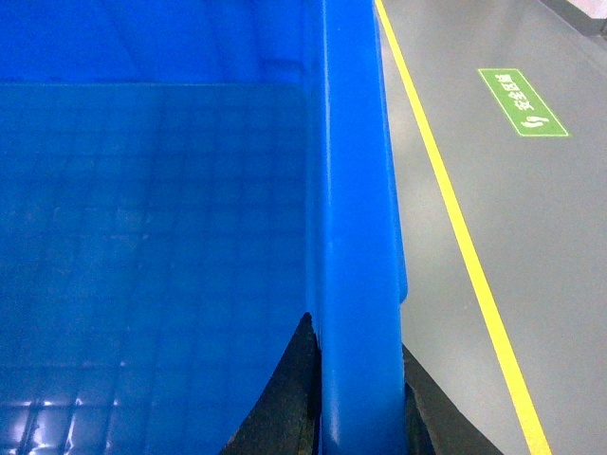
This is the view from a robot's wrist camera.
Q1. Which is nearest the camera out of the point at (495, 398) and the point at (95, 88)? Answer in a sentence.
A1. Between the point at (495, 398) and the point at (95, 88), the one that comes first in depth is the point at (95, 88).

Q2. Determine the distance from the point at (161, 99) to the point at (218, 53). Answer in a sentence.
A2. The Euclidean distance from the point at (161, 99) to the point at (218, 53) measures 5.8 centimeters.

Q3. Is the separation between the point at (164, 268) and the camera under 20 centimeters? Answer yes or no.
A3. no

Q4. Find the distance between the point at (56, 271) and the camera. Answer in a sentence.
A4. The z-distance from the camera to the point at (56, 271) is 24.3 centimeters.

